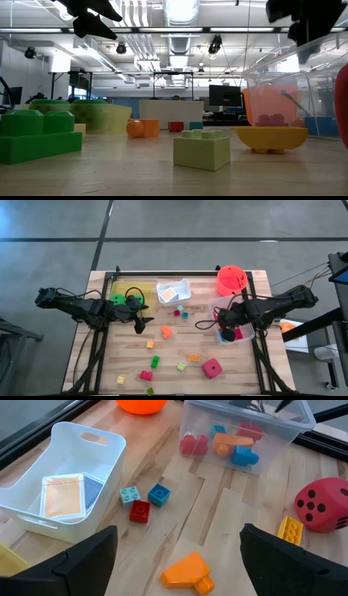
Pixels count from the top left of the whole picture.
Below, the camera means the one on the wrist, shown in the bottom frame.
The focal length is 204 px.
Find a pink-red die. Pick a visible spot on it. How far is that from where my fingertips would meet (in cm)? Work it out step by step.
Where the fingertips would meet: pixel (178, 533), depth ≈ 11.0 cm
Pink-red die: pixel (327, 505), depth ≈ 36.4 cm
Forward = object depth − fingertip depth = 36.4 − 11.0 = 25.4 cm
Right of the fingertips ≈ 29.4 cm
Down from the fingertips ≈ -0.5 cm
Distance = √(forward² + right² + down²) = √(25.4² + 29.4² + (-0.5)²) = 38.9 cm
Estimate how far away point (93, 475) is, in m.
0.40
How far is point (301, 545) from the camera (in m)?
0.38
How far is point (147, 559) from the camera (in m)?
0.33
